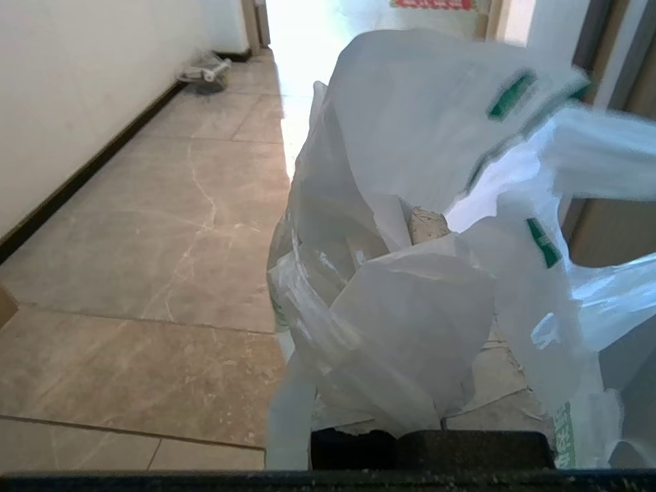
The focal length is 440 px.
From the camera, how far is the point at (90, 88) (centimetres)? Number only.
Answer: 148.7
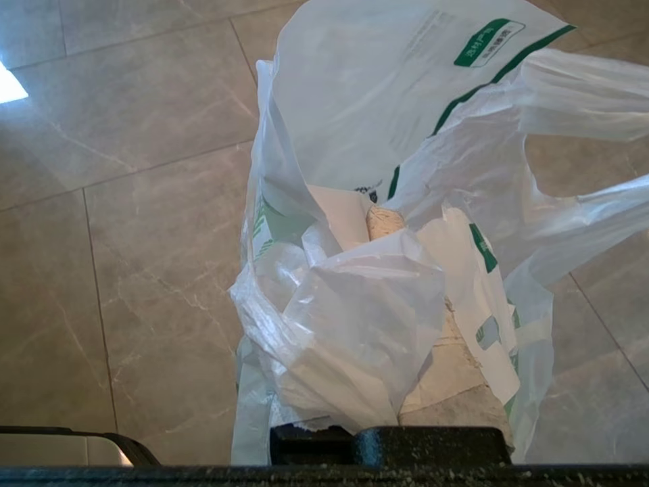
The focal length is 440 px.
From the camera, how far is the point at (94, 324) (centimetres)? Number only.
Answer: 76.0
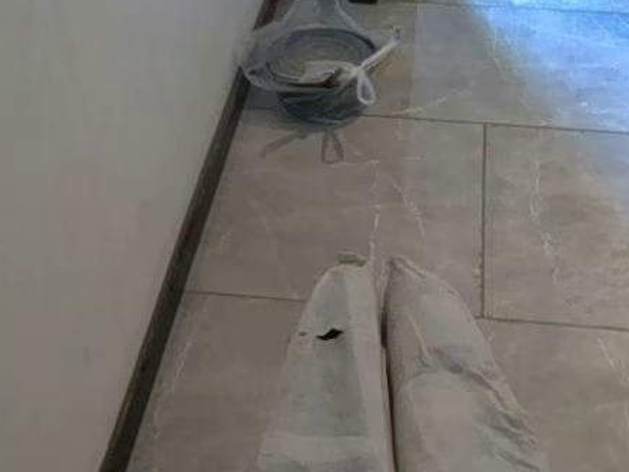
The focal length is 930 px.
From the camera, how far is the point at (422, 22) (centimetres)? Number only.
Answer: 165.9
